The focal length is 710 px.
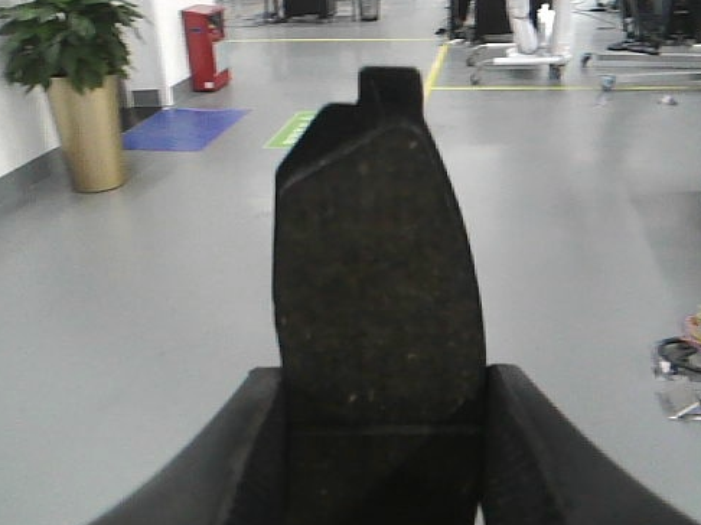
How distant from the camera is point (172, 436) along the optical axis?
176.8cm

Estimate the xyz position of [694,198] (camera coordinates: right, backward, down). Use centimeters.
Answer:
(145.2, -295.5, -27.1)

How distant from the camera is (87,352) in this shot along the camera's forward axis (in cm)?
213.0

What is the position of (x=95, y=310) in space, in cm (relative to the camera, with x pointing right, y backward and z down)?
(-81.9, -235.6, 15.5)

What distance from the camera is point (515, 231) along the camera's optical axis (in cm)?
273.7

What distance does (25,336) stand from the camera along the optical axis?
223.6 cm

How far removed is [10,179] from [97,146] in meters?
0.40

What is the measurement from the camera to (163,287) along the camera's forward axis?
2.47 metres

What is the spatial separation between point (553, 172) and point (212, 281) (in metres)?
1.73

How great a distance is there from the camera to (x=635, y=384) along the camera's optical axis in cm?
185.5

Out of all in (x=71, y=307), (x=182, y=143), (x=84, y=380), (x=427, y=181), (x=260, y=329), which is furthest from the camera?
(x=182, y=143)

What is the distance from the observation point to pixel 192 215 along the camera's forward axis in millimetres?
3042

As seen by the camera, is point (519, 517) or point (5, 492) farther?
point (5, 492)

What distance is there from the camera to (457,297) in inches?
4.58

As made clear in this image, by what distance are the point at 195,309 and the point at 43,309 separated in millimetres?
501

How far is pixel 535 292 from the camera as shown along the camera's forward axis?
231.2cm

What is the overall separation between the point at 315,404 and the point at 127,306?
2.37 meters

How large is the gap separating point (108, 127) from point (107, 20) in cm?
48.0

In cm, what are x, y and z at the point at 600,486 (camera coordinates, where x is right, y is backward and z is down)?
(2.9, -8.3, 2.6)

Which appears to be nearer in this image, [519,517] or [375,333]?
[519,517]

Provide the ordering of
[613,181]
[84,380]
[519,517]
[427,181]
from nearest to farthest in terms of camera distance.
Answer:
[519,517]
[427,181]
[84,380]
[613,181]

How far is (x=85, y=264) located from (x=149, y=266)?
244 mm

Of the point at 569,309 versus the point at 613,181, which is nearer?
the point at 569,309
